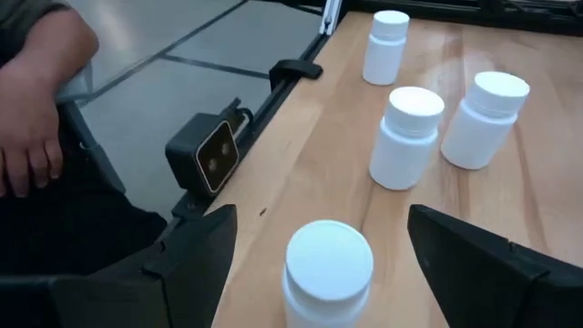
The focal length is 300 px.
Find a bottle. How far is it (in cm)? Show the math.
Pixel: (485, 118)
Edges: (460, 167), (507, 73)
Apparent span = √((507 - 460)² + (167 - 73)²) = 105 px
Real span ≈ 7.7 cm
Depth = focal length · real span / apparent span = 300 · 7.7 / 105 = 22.0 cm
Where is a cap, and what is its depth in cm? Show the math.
Pixel: (329, 255)
Edges: (286, 261), (373, 261)
Apparent span = 373 - 286 = 87 px
Real span ≈ 3.4 cm
Depth = focal length · real span / apparent span = 300 · 3.4 / 87 = 11.7 cm
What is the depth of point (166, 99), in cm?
175.2
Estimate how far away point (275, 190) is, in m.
0.230
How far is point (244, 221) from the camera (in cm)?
21.1
